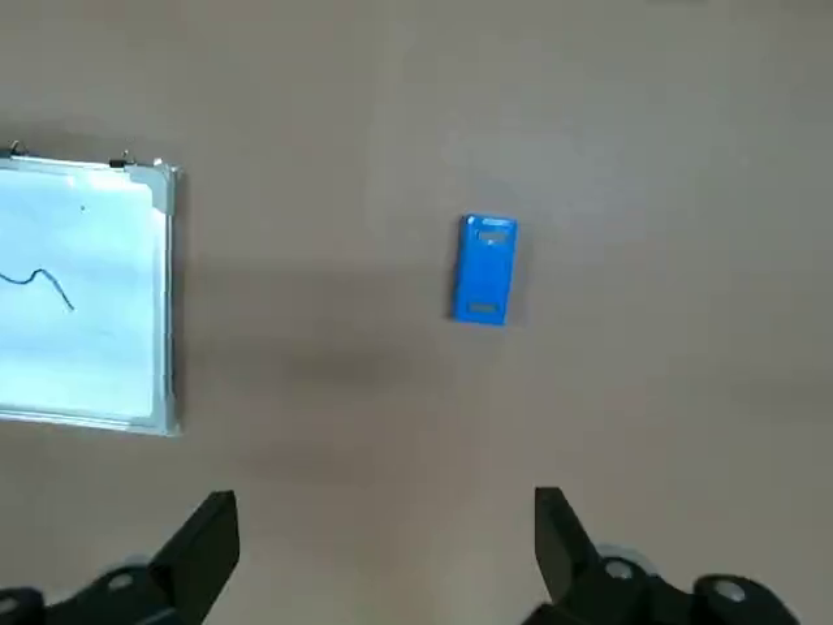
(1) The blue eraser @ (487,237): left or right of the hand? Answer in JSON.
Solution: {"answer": "right"}
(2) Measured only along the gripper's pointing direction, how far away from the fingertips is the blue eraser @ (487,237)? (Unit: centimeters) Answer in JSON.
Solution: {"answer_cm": 35.9}
